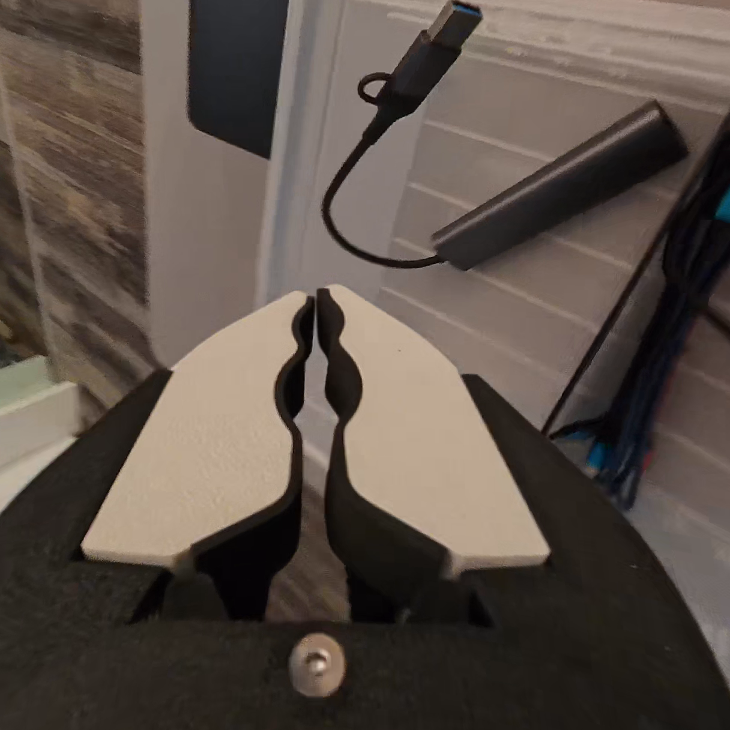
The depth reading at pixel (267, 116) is 31.7 centimeters.
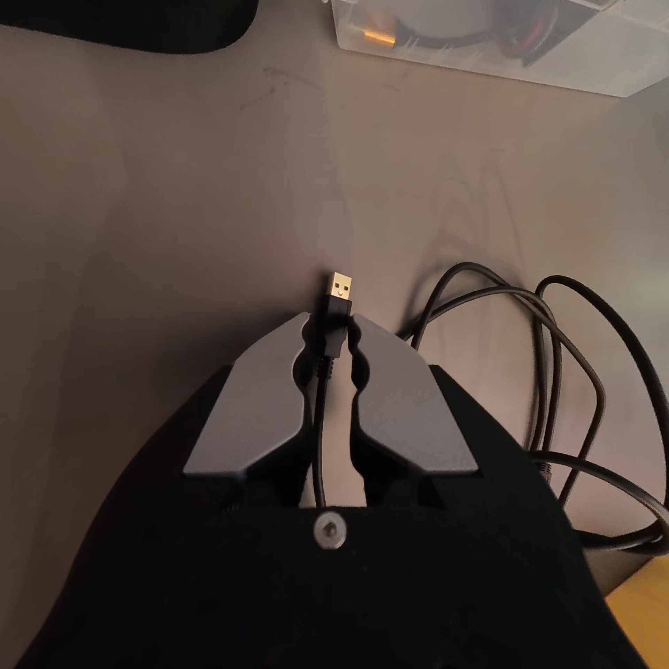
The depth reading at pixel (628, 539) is 13.0 centimeters.
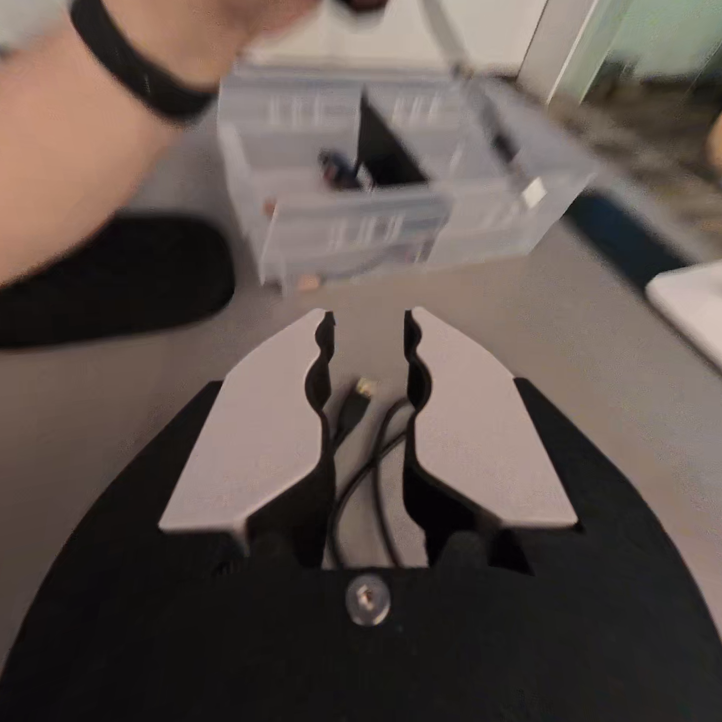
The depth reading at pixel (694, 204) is 205.1 centimeters.
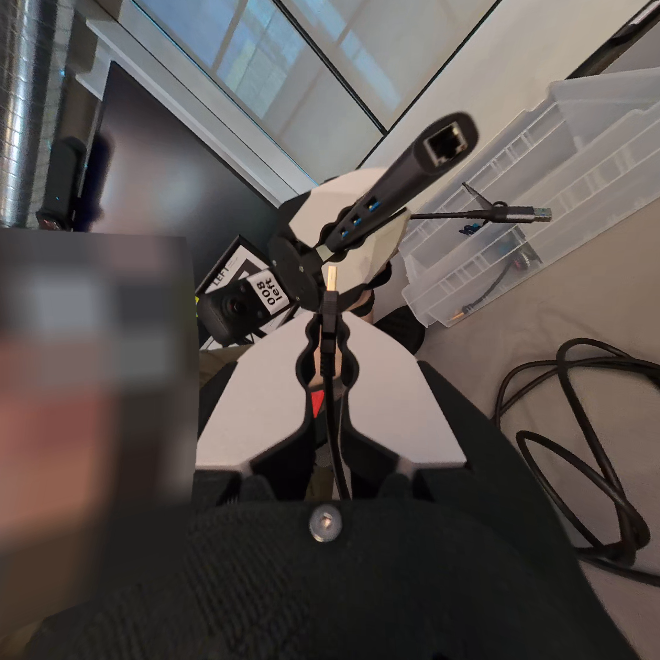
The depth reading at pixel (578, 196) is 27.5 centimeters.
